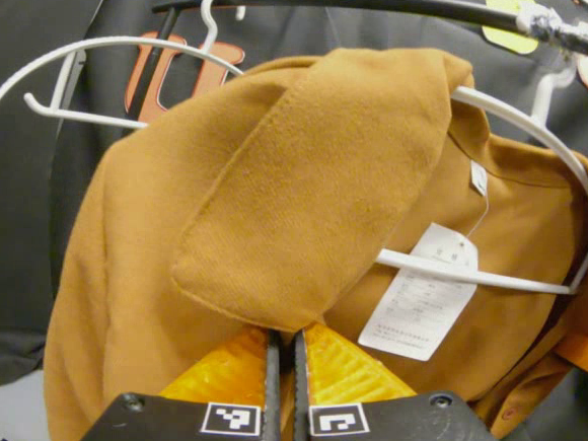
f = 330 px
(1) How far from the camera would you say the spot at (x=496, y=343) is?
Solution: Relative to the camera, the spot at (x=496, y=343) sits at a depth of 16.4 cm.
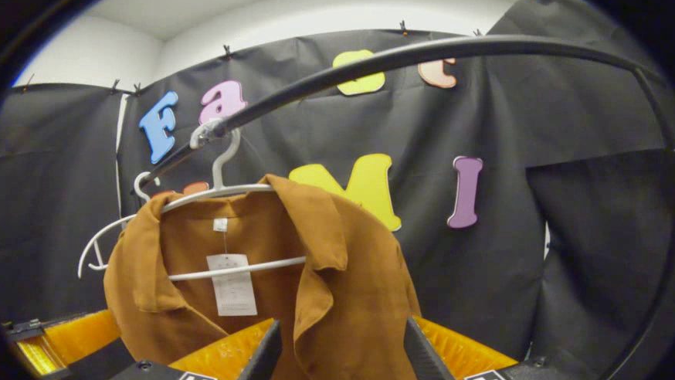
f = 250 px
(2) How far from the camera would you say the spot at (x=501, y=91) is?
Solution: Relative to the camera, the spot at (x=501, y=91) sits at a depth of 85.1 cm.
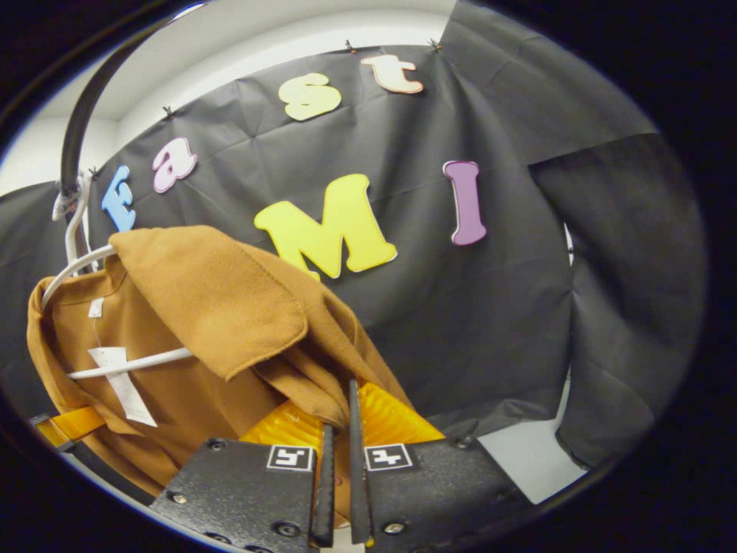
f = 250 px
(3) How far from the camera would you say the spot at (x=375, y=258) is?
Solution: Relative to the camera, the spot at (x=375, y=258) sits at a depth of 69.4 cm.
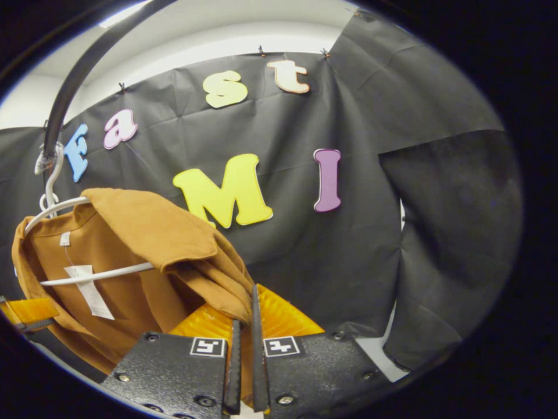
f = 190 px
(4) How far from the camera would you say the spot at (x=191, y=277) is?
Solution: Relative to the camera, the spot at (x=191, y=277) sits at a depth of 10.7 cm.
